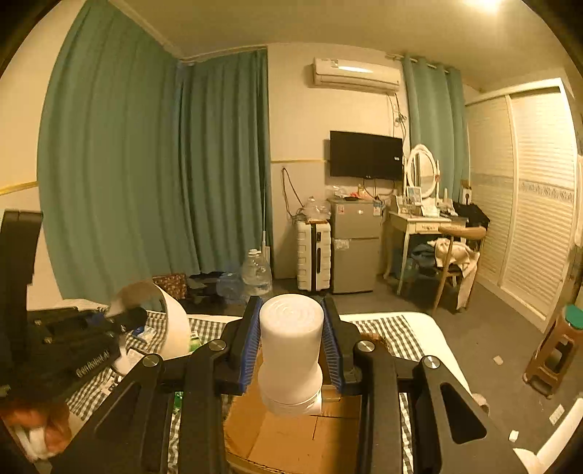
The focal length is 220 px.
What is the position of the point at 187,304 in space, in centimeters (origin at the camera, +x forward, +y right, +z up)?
(160.3, -80.8, -47.4)

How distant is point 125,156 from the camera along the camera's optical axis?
1.131m

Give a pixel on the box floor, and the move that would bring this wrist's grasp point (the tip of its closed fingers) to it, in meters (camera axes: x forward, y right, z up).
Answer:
[292, 438], offset (0.160, 0.002, -0.307)

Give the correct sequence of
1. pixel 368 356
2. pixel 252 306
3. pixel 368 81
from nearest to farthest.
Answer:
pixel 368 356 < pixel 252 306 < pixel 368 81

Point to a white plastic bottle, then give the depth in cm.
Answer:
(292, 346), 9.5 cm

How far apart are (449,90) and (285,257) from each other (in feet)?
8.584

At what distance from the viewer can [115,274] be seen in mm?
1061

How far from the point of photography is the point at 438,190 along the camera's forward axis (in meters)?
1.842

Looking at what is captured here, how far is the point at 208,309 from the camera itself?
160.9cm

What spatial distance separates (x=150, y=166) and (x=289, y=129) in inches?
49.22

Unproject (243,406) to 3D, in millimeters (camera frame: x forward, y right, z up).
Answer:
(271, -71, -245)

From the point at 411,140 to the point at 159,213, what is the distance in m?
2.404

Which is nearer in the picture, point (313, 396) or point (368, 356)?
point (368, 356)

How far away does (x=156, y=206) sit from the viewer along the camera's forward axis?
1.602 m

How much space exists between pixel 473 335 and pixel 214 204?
245.9cm

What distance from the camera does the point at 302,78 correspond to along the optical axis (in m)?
1.710

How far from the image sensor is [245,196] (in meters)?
2.062

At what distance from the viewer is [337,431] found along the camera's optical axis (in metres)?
0.294

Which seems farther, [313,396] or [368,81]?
[368,81]
